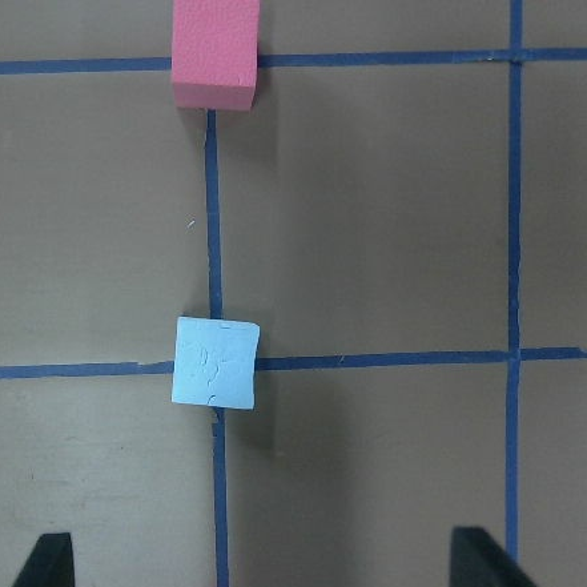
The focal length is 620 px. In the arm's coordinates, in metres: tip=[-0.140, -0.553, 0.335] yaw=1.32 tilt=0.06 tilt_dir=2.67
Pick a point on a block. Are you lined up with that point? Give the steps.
Block: pixel (213, 43)
Going straight down, the gripper lands at: (222, 378)
Error right in the image ~ -0.004 m
Error up in the image ~ 0.244 m
Image right, in the arm's axes = (cos(yaw), sin(yaw)) = (cos(1.32), sin(1.32)) = (0.248, 0.969)
Image up, in the arm's axes = (-sin(yaw), cos(yaw)) = (-0.969, 0.248)
Move = error right * image right + error up * image up = -0.004 * (0.248, 0.969) + 0.244 * (-0.969, 0.248) = (-0.237, 0.057) m
Target = tip + move = (-0.140, -0.553) + (-0.237, 0.057) = (-0.377, -0.496) m
Length of the move = sqrt((-0.237)**2 + 0.057**2) = 0.244 m
Lined up (within 0.02 m)? 0.244 >= 0.02, so no
